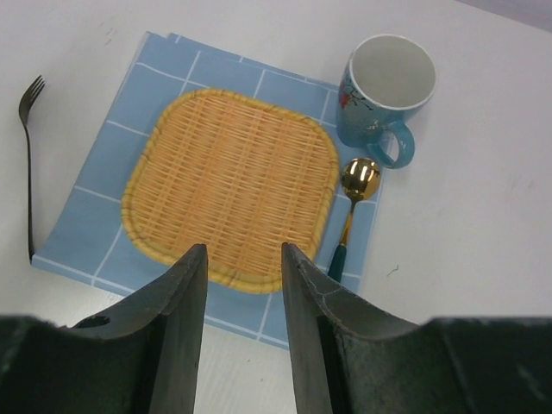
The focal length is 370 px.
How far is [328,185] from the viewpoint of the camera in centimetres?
38.5

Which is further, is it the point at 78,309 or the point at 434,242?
the point at 434,242

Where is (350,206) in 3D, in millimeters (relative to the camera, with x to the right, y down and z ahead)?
(78, 0, 403)

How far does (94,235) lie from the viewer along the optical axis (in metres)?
0.360

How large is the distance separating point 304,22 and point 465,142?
0.248m

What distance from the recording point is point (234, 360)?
0.346 m

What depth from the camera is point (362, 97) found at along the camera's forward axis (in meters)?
0.333

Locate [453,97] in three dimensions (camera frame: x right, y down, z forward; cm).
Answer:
(21.6, -13.5, 47.3)

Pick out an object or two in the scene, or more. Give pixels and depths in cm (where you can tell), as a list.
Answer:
- blue mug [386,95]
- mat [233,185]: 39.2 cm
- gold spoon [354,194]: 40.3 cm

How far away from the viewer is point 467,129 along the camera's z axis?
45.9 centimetres

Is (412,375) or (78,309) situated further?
(78,309)

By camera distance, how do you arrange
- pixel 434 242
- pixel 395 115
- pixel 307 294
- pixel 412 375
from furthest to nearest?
pixel 434 242
pixel 395 115
pixel 307 294
pixel 412 375

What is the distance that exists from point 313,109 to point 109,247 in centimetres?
27.2

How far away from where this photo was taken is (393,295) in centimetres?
38.4

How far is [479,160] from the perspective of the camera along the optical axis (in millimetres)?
448

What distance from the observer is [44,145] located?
0.387m

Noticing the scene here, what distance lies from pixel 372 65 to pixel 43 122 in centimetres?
35.4

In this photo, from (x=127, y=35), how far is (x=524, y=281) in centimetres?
52.9
